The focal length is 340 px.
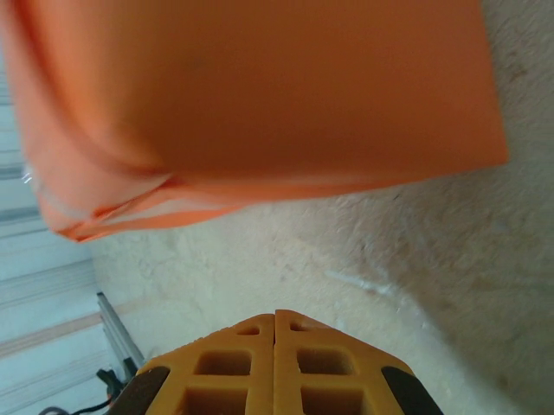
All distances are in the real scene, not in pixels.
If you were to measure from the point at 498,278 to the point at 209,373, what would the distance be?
6.6 cm

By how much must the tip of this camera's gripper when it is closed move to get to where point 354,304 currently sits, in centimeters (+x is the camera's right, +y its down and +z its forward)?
(2.5, -0.2, 1.6)

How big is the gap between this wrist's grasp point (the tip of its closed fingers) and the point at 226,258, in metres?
0.09

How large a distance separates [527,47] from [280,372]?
7.5 centimetres

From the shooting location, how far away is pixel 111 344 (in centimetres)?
62.9

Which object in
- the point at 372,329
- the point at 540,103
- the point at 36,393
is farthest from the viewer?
the point at 36,393

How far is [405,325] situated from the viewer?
0.10 metres

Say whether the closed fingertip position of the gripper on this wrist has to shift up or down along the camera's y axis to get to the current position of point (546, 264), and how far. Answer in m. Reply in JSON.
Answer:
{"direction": "up", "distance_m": 0.022}

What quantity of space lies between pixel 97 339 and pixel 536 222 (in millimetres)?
779

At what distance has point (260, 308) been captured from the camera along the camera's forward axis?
159 millimetres

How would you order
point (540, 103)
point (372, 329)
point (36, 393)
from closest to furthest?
point (540, 103)
point (372, 329)
point (36, 393)

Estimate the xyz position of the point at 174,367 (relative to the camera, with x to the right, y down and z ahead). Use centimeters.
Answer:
(-1.9, 3.1, 6.4)

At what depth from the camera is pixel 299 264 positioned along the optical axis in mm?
129

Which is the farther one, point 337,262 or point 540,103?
point 337,262

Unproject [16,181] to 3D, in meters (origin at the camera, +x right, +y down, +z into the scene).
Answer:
(-0.428, -0.039, 0.558)

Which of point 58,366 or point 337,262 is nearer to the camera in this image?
point 337,262

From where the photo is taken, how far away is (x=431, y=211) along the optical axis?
0.273 feet

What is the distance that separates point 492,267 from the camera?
74mm

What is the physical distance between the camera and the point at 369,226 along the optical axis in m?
0.10

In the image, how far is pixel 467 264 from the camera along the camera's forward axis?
0.08 meters

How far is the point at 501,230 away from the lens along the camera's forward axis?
0.07 m

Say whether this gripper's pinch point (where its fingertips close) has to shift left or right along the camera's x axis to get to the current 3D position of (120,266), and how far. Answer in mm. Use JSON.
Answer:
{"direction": "left", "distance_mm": 188}

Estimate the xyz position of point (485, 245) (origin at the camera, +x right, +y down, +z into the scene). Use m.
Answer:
(0.046, 0.009, 0.075)

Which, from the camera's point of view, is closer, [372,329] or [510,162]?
[510,162]

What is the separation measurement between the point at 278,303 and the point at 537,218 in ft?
0.33

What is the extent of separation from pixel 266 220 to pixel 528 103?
0.316 ft

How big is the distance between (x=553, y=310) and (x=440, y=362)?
1.28 inches
